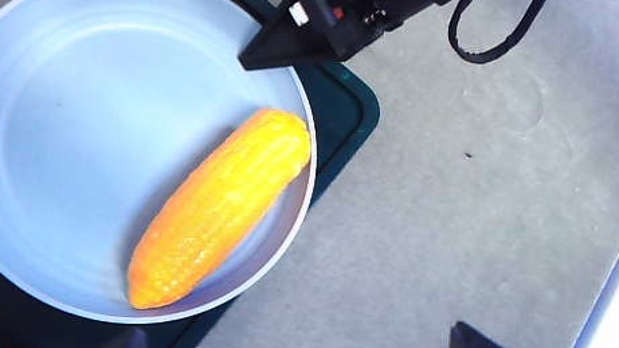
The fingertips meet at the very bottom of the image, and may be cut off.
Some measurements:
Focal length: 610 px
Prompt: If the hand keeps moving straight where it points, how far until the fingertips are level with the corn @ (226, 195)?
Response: roughly 0.21 m

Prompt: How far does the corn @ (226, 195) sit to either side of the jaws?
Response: 0.04 m left

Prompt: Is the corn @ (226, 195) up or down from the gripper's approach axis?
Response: down

